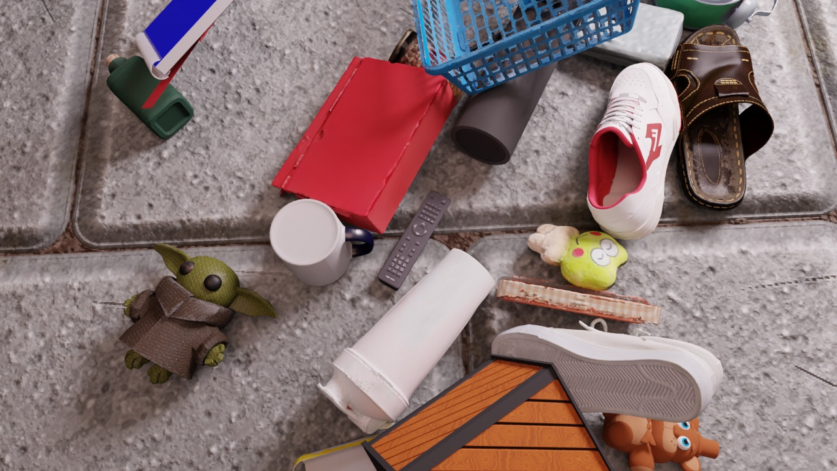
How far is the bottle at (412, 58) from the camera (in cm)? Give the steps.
Edges: (392, 51), (465, 95)
True size across the view ~ 11.1 cm
Size in pixels = sqrt((465 - 392)**2 + (95 - 51)**2) = 85 px
Focal length ~ 600 px
Distance = focal length * true size / size in pixels = 600 * 11.1 / 85 = 78.4 cm
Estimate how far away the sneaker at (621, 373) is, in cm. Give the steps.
Edges: (490, 354), (719, 385)
True size across the view ~ 24.4 cm
Size in pixels = sqrt((719 - 490)**2 + (385 - 354)**2) = 231 px
Distance = focal length * true size / size in pixels = 600 * 24.4 / 231 = 63.4 cm
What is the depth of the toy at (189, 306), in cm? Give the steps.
Edges: (221, 261), (156, 384)
True size across the view ~ 16.1 cm
Size in pixels = sqrt((221 - 156)**2 + (384 - 261)**2) = 139 px
Distance = focal length * true size / size in pixels = 600 * 16.1 / 139 = 69.5 cm
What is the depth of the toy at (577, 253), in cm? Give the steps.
Edges: (530, 235), (614, 282)
True size across the view ~ 11.6 cm
Size in pixels = sqrt((614 - 530)**2 + (282 - 235)**2) = 96 px
Distance = focal length * true size / size in pixels = 600 * 11.6 / 96 = 72.5 cm
